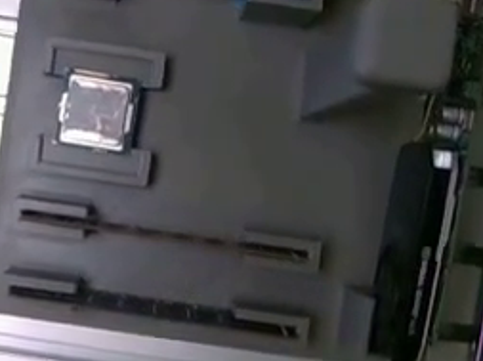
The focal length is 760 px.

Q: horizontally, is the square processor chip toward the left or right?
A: left
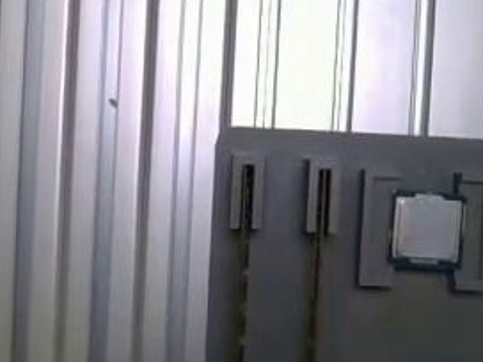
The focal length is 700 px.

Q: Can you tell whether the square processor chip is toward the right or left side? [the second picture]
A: right
